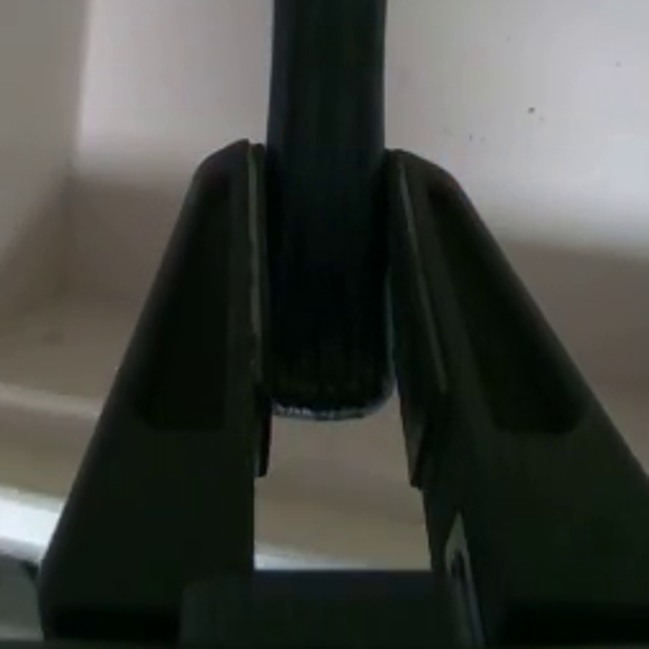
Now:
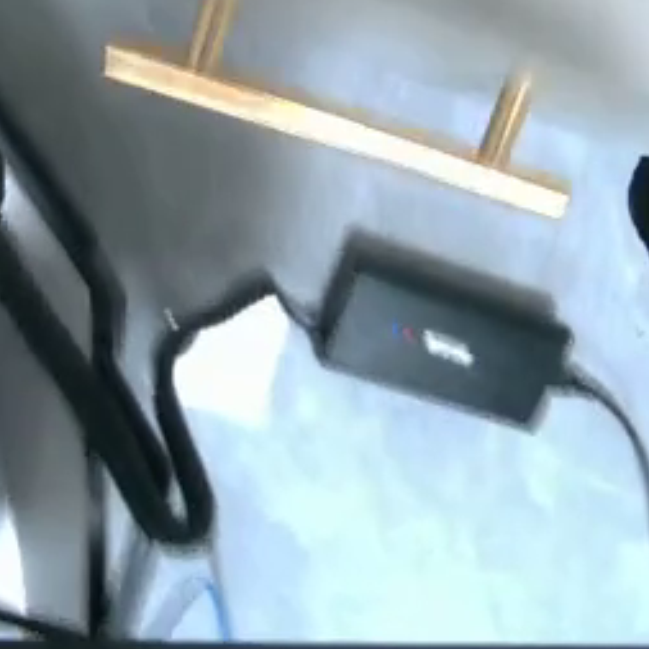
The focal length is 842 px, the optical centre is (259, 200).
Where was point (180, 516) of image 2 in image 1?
out of view
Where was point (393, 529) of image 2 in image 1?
out of view
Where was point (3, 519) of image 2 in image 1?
out of view
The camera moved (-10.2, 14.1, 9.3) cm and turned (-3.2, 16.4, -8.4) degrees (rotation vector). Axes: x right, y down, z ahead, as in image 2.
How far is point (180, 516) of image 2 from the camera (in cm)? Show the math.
Same point in image 1: out of view, so can't triangulate
Estimated depth ≈ 51.0 cm
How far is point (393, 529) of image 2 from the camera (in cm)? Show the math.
Same point in image 1: out of view, so can't triangulate
Estimated depth ≈ 79.0 cm
